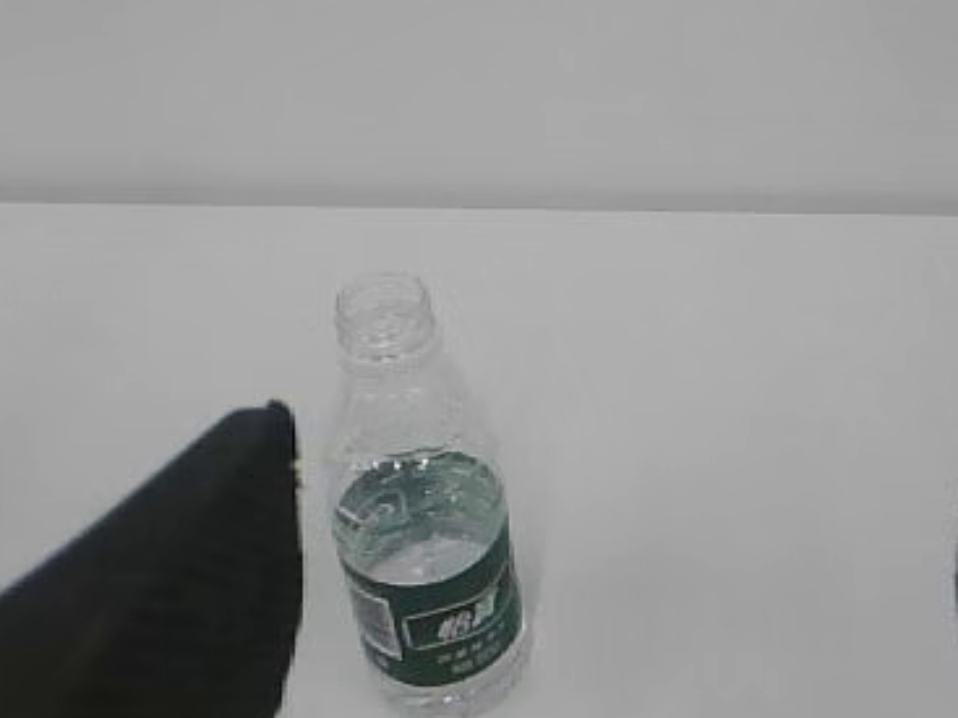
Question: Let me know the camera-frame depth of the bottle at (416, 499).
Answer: 41.0 centimetres.

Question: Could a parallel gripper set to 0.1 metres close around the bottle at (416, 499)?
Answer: Yes.

